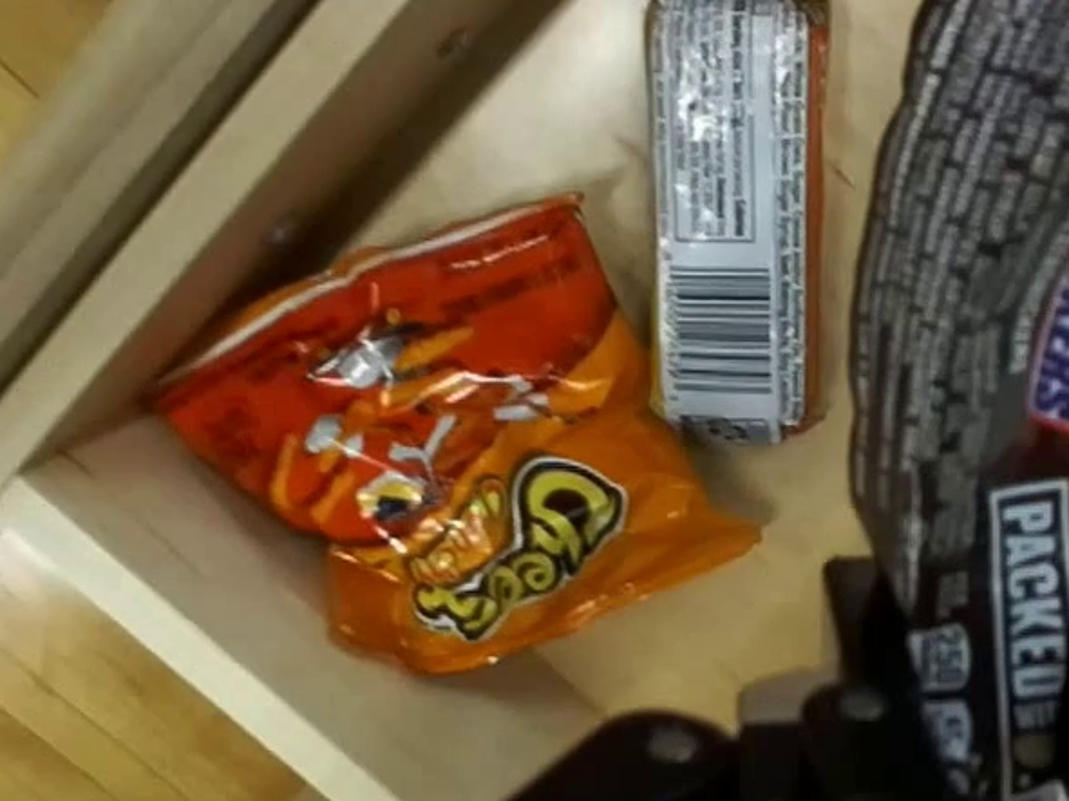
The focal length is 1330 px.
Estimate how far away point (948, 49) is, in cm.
11.8
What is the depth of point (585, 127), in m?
0.324
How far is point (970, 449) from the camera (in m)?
0.126
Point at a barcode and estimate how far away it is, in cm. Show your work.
Pixel: (724, 331)
Endpoints: (720, 268), (720, 391)
Size in the image = 391 − 268 = 123 px
Real size ≈ 3.0 cm
Depth = focal length × real size / size in the image = 1330 × 3.0 / 123 = 32.4 cm
